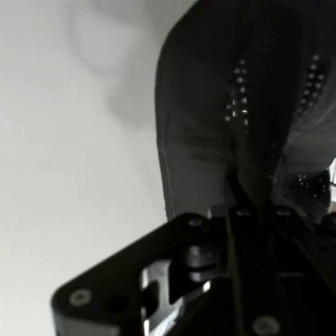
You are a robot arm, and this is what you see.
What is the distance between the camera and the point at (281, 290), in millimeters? about 79 mm
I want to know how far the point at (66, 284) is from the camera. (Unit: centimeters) about 9.2 cm
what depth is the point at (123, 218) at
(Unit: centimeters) about 84.8 cm
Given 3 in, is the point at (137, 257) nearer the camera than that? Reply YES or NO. NO
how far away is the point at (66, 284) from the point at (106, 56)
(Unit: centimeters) about 72.3 cm
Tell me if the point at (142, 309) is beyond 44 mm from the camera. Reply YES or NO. YES
